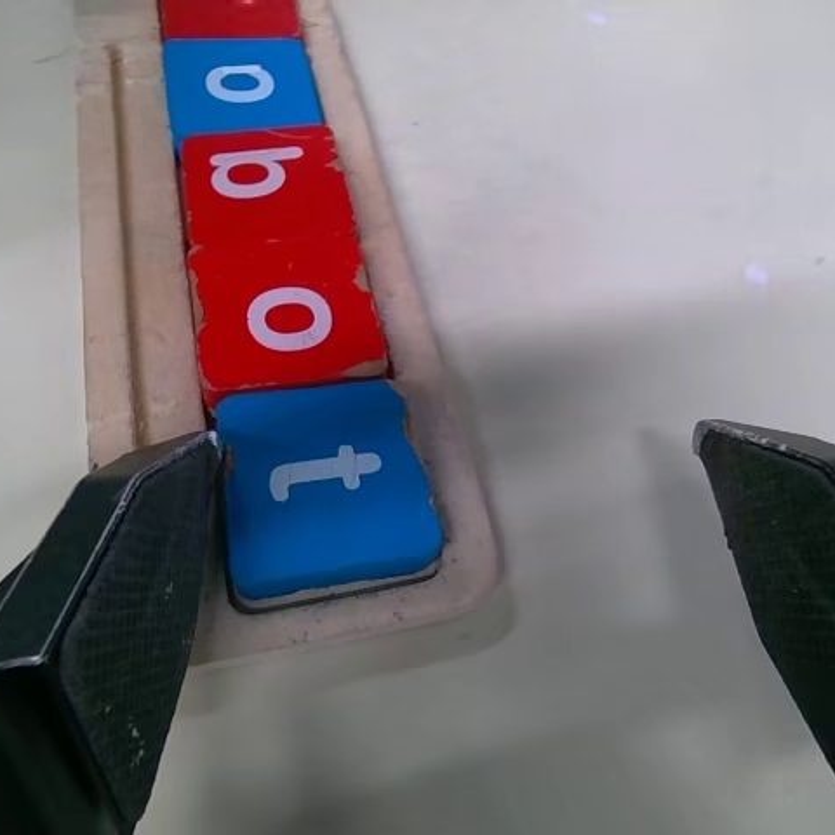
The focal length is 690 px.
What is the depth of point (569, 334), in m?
0.134
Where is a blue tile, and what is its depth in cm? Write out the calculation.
Pixel: (329, 494)
Edge pixels: (313, 387), (341, 586)
Size in the image = sqrt((341 - 313)^2 + (586 - 387)^2) = 201 px
Real size: about 3.1 cm
Distance = focal length * real size / size in the image = 690 * 3.1 / 201 = 10.6 cm
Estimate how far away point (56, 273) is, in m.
0.124
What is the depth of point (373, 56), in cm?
16.9
